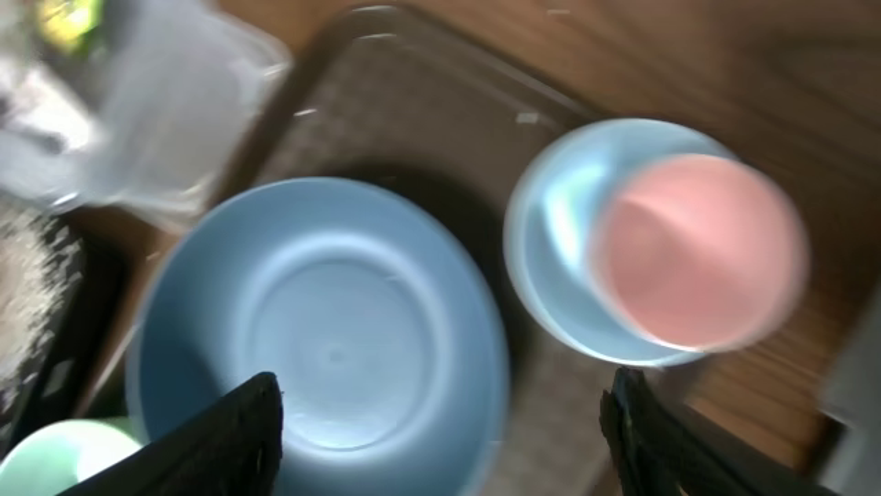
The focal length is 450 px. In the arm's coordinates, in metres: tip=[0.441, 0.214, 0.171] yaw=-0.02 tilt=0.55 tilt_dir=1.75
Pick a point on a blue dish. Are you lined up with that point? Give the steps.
Blue dish: at (322, 290)
Where the gripper would land: (471, 339)
Offset right in the picture ≈ -0.096 m
Offset up in the picture ≈ 0.026 m
Picture right, in the arm's axes = (cos(yaw), sin(yaw)) = (cos(-0.02), sin(-0.02)) = (1.000, -0.020)
Picture up, in the arm's axes = (-sin(yaw), cos(yaw)) = (0.020, 1.000)
Move = offset right × picture right + offset up × picture up = -0.096 × (1.000, -0.020) + 0.026 × (0.020, 1.000) = (-0.095, 0.028) m
Target = tip + move = (0.441, 0.214) + (-0.095, 0.028) = (0.346, 0.242) m
Length of the move = √((-0.095)² + 0.028²) = 0.099 m
Lined up (within 0.02 m)? 0.099 ≥ 0.02, so no
